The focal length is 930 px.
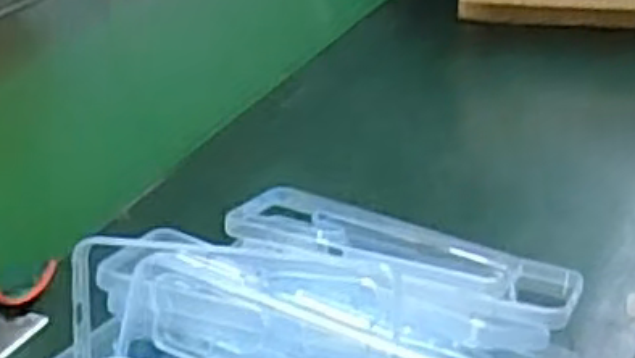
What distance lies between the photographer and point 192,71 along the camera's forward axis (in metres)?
1.338

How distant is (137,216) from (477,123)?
30.2 centimetres

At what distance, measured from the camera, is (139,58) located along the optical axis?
50.59 inches

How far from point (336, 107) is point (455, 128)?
0.112 m

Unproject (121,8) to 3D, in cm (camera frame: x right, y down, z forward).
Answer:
(-24.9, -22.1, 124.6)

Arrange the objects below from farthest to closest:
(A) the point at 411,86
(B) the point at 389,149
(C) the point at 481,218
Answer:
(A) the point at 411,86, (B) the point at 389,149, (C) the point at 481,218

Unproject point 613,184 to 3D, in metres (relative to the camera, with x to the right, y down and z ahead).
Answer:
(0.222, 0.005, 0.680)

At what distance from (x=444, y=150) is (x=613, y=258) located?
20.2cm

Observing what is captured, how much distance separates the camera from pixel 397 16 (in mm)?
1040

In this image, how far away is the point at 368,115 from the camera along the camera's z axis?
83.5 cm

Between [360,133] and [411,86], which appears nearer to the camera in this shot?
[360,133]

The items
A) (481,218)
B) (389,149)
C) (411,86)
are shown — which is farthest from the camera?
(411,86)

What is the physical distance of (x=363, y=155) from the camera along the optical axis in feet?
2.519

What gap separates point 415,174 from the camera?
734 millimetres

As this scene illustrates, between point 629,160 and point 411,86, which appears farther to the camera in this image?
point 411,86

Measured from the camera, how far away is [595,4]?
0.865m

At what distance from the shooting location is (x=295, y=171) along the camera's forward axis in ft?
2.440

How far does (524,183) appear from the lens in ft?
2.313

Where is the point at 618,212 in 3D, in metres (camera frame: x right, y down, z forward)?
(0.213, 0.024, 0.643)

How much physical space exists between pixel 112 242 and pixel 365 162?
293mm

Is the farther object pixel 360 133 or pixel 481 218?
pixel 360 133

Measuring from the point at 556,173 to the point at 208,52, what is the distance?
75.0cm

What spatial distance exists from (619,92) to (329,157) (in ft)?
0.957
